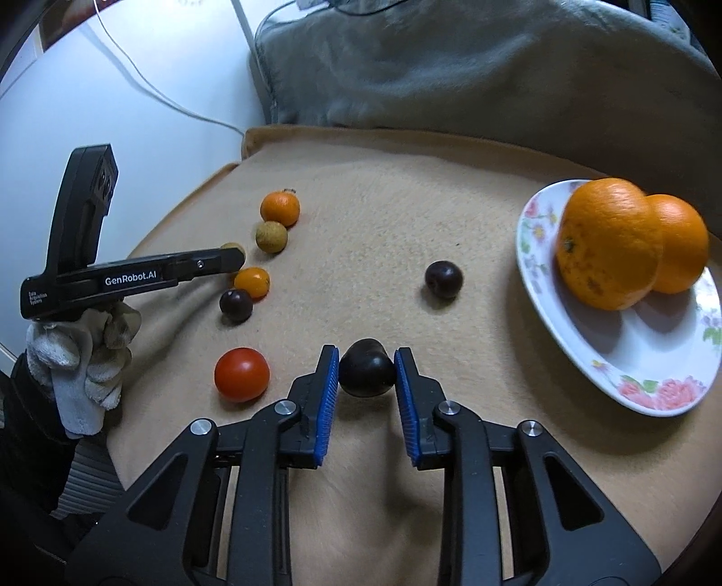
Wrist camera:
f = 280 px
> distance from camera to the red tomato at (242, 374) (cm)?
around 13.3 cm
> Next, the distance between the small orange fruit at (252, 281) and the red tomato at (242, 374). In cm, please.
around 8.1 cm
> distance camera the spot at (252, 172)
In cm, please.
around 35.5 cm
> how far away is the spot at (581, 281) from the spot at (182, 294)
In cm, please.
around 30.8 cm
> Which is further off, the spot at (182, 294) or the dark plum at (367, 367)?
the spot at (182, 294)
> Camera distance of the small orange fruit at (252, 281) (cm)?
around 19.4 cm
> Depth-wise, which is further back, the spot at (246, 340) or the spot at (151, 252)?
the spot at (151, 252)
